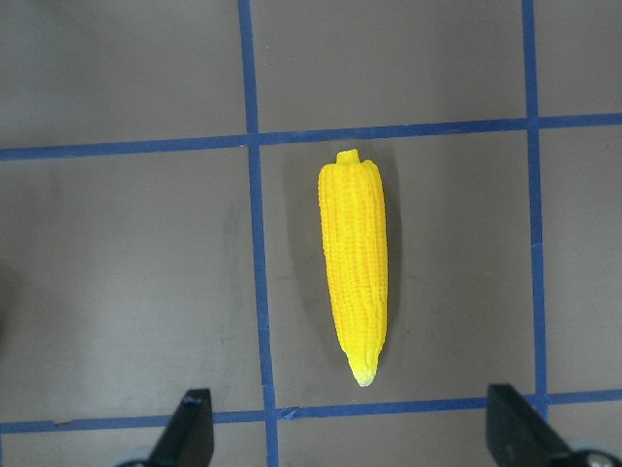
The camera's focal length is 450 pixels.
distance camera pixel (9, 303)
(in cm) Estimated at 38.8 centimetres.
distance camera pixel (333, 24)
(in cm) Estimated at 37.3 centimetres.
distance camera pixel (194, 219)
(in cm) Estimated at 38.2 centimetres.
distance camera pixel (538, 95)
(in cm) Estimated at 37.6 centimetres.
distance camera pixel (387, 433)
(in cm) Estimated at 39.4 centimetres.
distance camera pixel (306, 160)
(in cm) Estimated at 37.9 centimetres.
